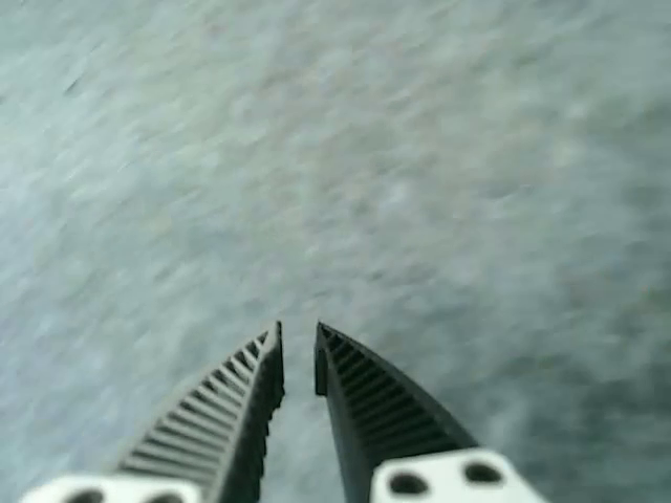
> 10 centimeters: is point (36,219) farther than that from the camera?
Yes
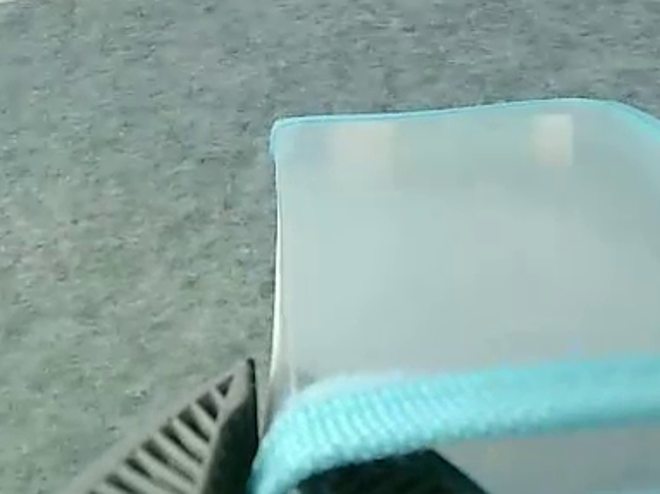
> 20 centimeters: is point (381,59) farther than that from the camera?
Yes
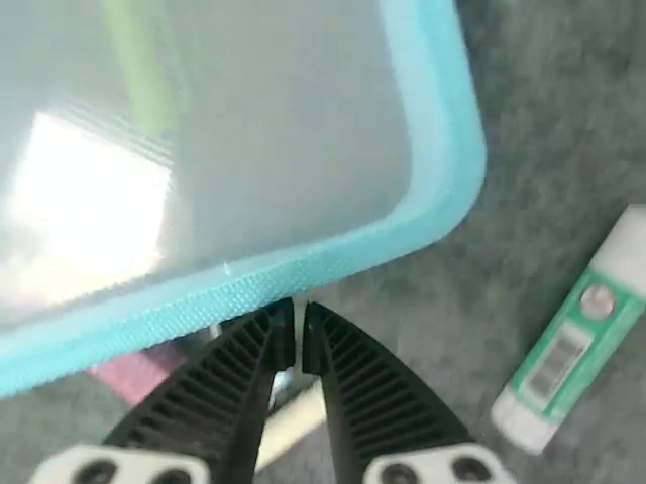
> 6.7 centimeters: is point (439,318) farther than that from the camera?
Yes
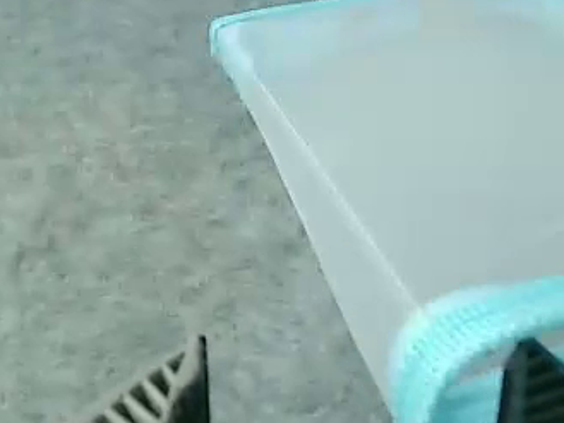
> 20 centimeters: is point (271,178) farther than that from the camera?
Yes
